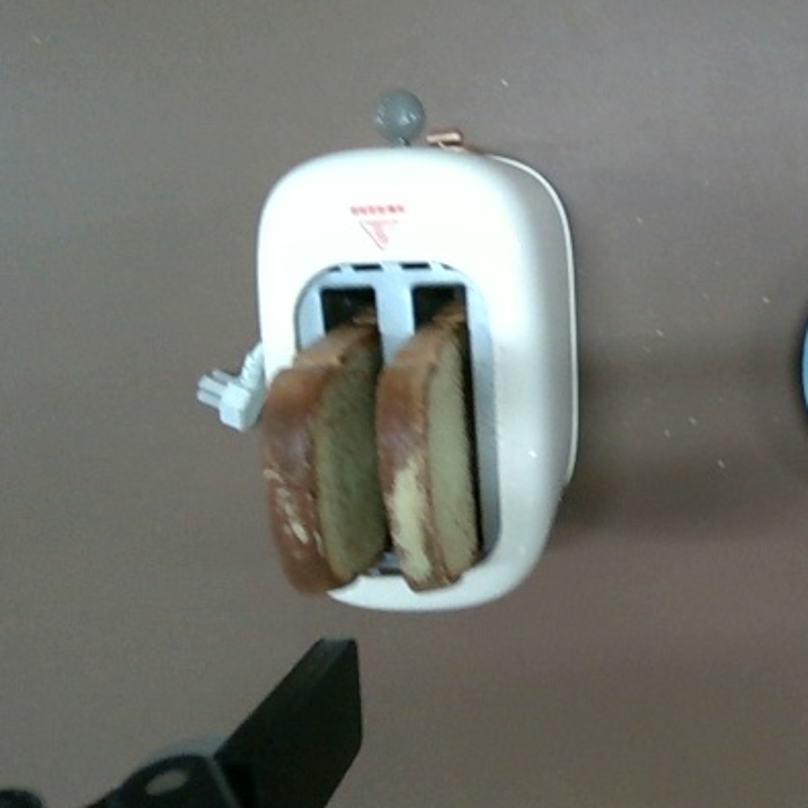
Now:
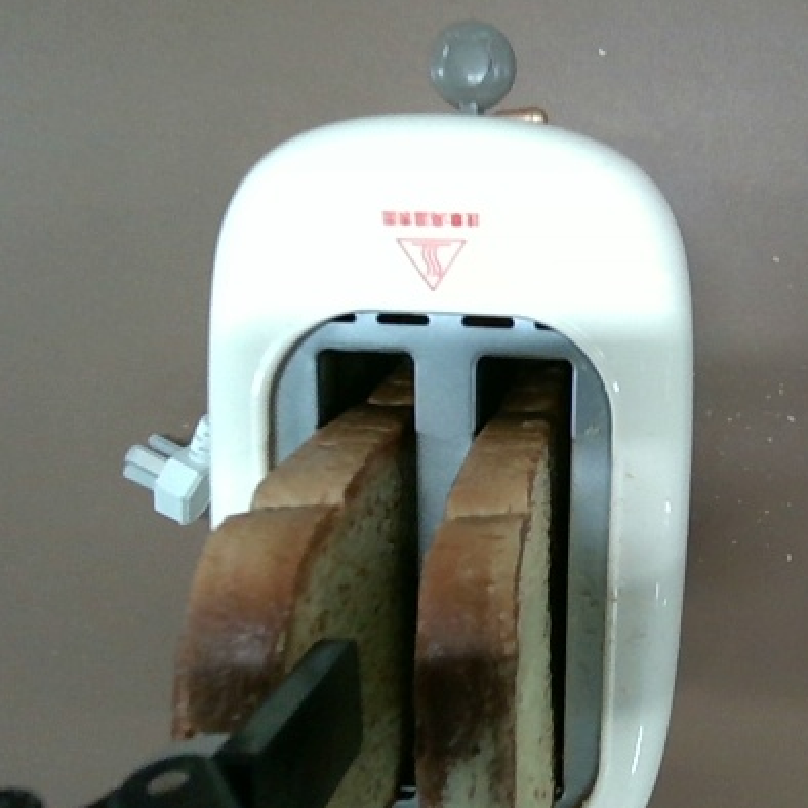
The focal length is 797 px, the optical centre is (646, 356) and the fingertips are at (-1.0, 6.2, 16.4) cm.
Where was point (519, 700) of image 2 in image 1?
[429, 447]
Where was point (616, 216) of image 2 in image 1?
[483, 200]
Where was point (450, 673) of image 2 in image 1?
[392, 429]
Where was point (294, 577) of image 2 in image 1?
[314, 394]
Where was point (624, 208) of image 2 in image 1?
[487, 196]
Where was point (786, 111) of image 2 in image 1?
[638, 115]
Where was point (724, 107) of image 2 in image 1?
[594, 115]
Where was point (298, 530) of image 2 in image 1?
[315, 373]
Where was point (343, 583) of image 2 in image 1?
[342, 408]
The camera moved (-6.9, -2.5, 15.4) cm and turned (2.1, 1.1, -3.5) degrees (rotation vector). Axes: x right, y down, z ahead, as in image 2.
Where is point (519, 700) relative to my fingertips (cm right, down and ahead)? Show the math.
In image 1: (429, 447)
Lens distortion: small
With the camera's turn undone = (429, 447) rotated by (-2.1, -1.1, 3.5) degrees = (405, 463)
Shift in y = 463 - 700 = -237 px
Pixels from centre = 463 - 356 = 107 px
Depth = (focal length · move down - pixels from centre · move ahead) / shift = (797 · (-2.5) - 107 · 15.4) / (-237) = (-1992.5 - 1647.8) / (-237) = -3640.3 / (-237) = 15.4 cm
Right of the camera = (x - centre x) · depth / focal length = (519 - 646) · 15.4 / 797 = -2.5 cm
Down from the camera = (y - centre y) · depth / focal length = (700 - 356) · 15.4 / 797 = 6.6 cm
From the fingertips = (right, down, depth) - fingertips = (-2.5, 6.6, 15.4) - (-1.0, 6.2, 16.4) = (-1.5, 0.4, -1.0) cm
If I closed now, would that point be between the fingertips? yes
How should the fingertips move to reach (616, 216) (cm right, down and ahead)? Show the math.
In image 1: (483, 200)
Lens distortion: small
With the camera's turn undone = (483, 200) rotated by (-2.1, -1.1, 3.5) degrees = (477, 219)
Shift in x = 477 - 616 = -139 px
Pixels from centre = 477 - 646 = -169 px
Depth = (focal length · move right - pixels from centre · move ahead) / shift = (797 · (-6.9) - (-169) · 15.4) / (-139) = (-5499.3 - (-2602.6)) / (-139) = -2896.7 / (-139) = 20.8 cm
Right of the camera = (x - centre x) · depth / focal length = (616 - 646) · 20.8 / 797 = -0.8 cm
Down from the camera = (y - centre y) · depth / focal length = (216 - 356) · 20.8 / 797 = -3.7 cm
From the fingertips = (right, down, depth) - fingertips = (-0.8, -3.7, 20.8) - (-1.0, 6.2, 16.4) = (0.2, -9.9, 4.4) cm
If I closed now, would that point be between the fingertips? no
